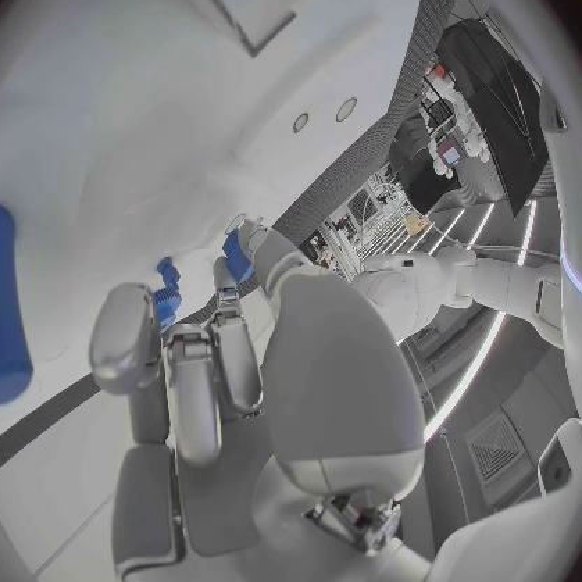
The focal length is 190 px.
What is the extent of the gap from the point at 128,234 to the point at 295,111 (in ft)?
0.394

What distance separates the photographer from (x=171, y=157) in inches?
2.80

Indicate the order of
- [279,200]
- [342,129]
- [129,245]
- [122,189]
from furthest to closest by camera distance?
[279,200], [342,129], [129,245], [122,189]

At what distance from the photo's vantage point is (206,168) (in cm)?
9.5

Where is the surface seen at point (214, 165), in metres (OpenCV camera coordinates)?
(-0.045, -0.061, 0.099)

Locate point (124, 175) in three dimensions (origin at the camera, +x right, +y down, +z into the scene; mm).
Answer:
(-71, -42, 56)

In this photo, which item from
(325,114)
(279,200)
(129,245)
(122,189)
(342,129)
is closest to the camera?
(122,189)

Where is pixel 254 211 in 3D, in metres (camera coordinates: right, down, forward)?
(-0.037, -0.067, 0.191)

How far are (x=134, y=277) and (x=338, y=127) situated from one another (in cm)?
20.6

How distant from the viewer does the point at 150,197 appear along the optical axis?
0.078 meters

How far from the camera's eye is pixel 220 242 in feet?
0.605

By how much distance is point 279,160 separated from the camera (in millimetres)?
145

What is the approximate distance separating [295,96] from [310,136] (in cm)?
5.3

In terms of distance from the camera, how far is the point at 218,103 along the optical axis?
6.7 centimetres

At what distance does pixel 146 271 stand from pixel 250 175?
102 millimetres

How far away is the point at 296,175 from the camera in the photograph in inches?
7.54

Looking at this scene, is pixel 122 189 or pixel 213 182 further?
pixel 213 182

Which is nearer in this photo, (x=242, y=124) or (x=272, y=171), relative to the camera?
(x=242, y=124)

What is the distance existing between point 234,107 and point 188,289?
0.196 metres

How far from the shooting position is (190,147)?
0.076 metres

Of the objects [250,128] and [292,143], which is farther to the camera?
[292,143]

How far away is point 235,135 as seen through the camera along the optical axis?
0.091m

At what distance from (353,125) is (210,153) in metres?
0.161
